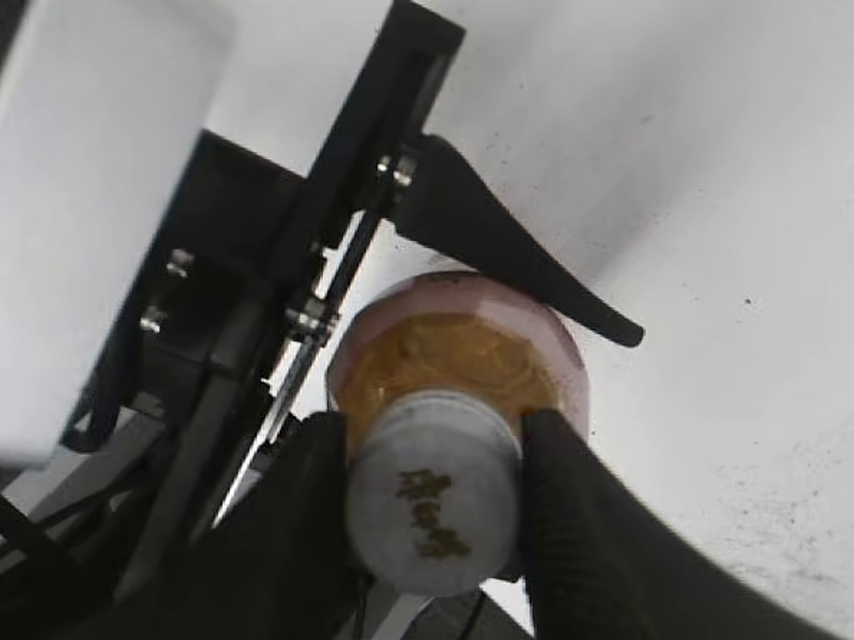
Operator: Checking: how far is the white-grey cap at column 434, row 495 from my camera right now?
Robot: about 10.8 centimeters
